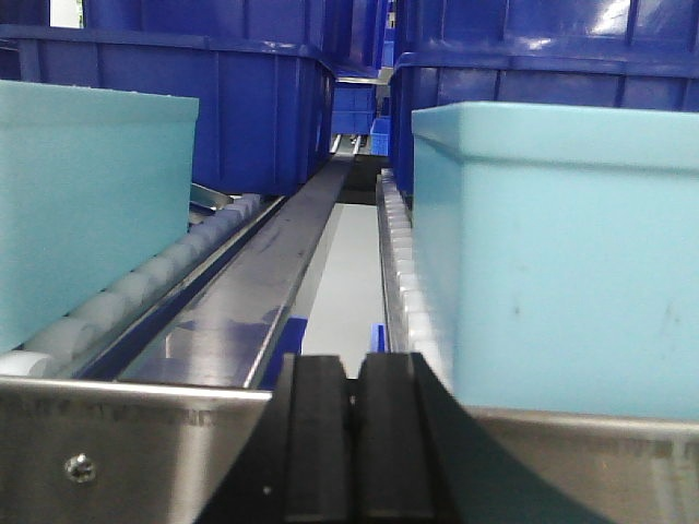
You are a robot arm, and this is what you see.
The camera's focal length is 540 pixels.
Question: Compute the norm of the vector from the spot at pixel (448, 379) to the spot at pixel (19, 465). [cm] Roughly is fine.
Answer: 15 centimeters

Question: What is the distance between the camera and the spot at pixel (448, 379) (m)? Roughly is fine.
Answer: 0.23 meters

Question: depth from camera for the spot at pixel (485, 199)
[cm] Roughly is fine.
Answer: 19 centimeters

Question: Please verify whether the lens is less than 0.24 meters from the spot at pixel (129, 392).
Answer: yep

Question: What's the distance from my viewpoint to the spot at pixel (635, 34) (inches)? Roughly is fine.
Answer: 23 inches

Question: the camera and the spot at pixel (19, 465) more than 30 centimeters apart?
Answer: nope

